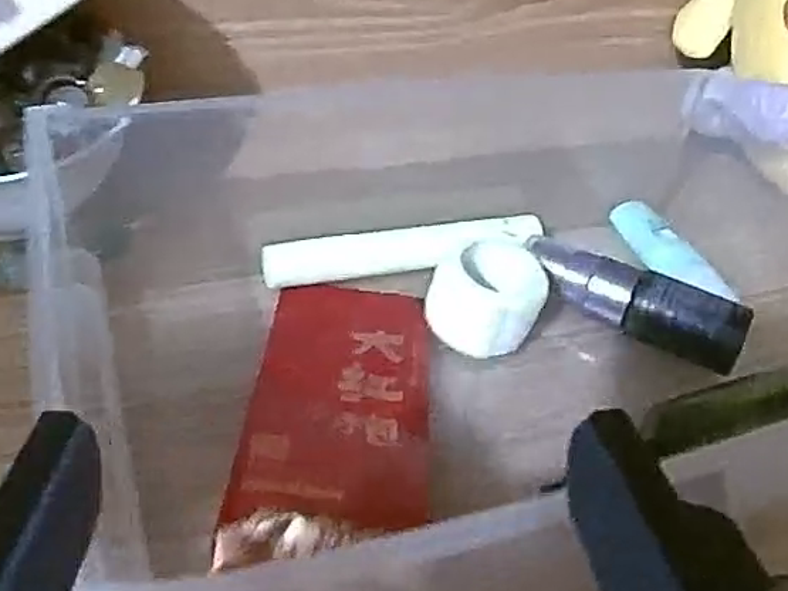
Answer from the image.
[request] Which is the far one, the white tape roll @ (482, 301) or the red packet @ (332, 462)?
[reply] the white tape roll
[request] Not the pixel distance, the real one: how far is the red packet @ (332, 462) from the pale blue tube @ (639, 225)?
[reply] about 175 mm
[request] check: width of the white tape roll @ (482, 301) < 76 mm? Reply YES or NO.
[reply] YES
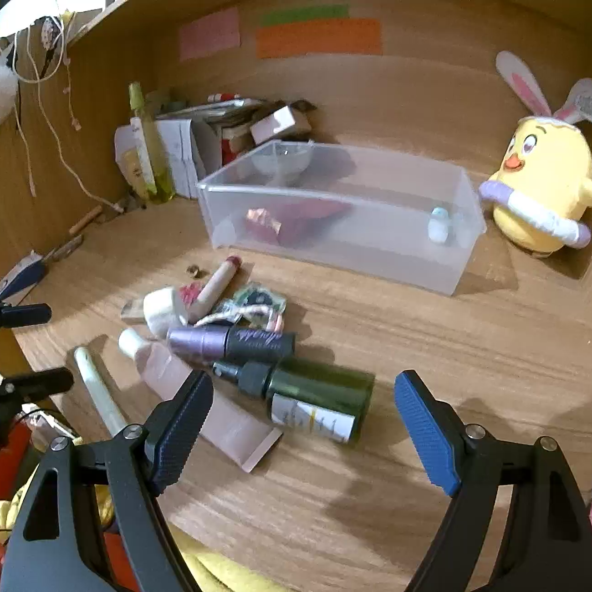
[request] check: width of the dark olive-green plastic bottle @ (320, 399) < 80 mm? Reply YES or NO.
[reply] YES
